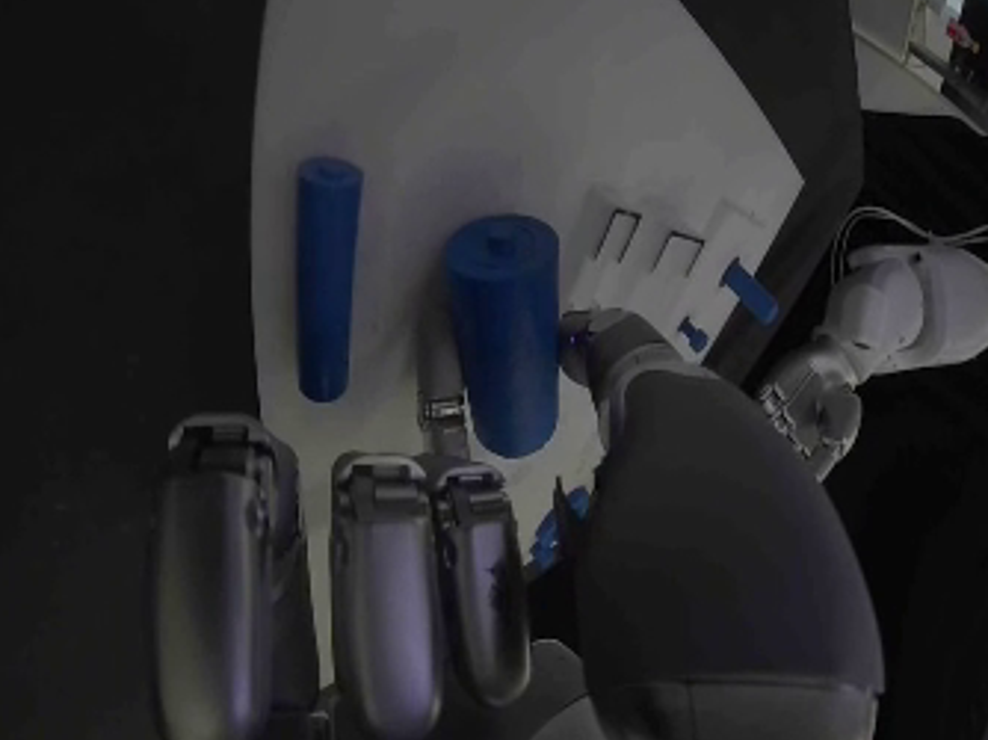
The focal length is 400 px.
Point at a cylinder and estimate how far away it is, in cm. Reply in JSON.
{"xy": [326, 190], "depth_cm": 6.9}
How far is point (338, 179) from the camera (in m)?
0.07
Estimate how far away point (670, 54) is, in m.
0.12
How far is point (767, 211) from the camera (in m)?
0.26
